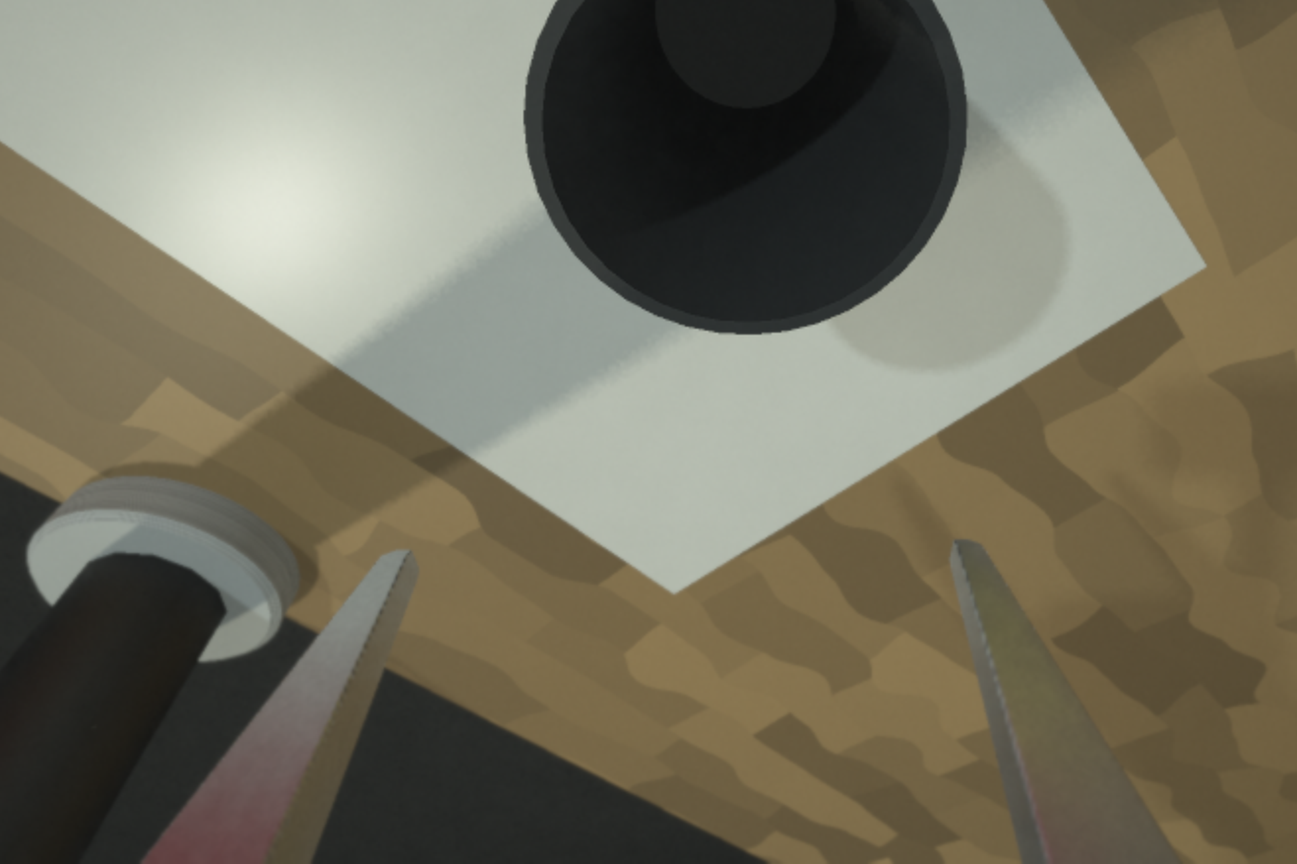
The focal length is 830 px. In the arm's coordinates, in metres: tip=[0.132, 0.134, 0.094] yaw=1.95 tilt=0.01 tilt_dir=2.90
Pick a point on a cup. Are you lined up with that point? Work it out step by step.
Cup: at (744, 121)
Going straight down, the gripper lands at: (706, 255)
Gap right in the picture ≈ 0.008 m
Gap up in the picture ≈ 0.007 m
Picture right, in the arm's axes = (cos(yaw), sin(yaw)) = (cos(1.95), sin(1.95)) = (-0.370, 0.929)
Picture up, in the arm's axes = (-sin(yaw), cos(yaw)) = (-0.929, -0.370)
Move = gap right * picture right + gap up * picture up = 0.008 * (-0.370, 0.929) + 0.007 * (-0.929, -0.370) = (-0.009, 0.005) m
New position = tip + move = (0.132, 0.134) + (-0.009, 0.005) = (0.123, 0.139) m
Length of the move = sqrt((-0.009)^2 + 0.005^2) = 0.010 m
Lined up (within 0.02 m)? 0.010 < 0.02, so yes
